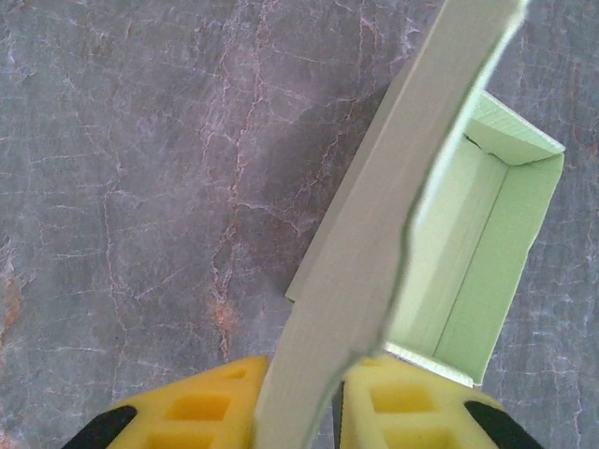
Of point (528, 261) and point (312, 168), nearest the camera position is point (312, 168).
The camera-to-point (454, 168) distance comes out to 24 cm.
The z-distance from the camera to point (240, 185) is 20 cm.
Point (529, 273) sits 25 cm from the camera.
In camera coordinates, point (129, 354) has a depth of 19 cm.
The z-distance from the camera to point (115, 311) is 18 cm.
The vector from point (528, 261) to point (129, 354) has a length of 25 cm.
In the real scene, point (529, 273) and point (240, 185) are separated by 20 cm, point to point.
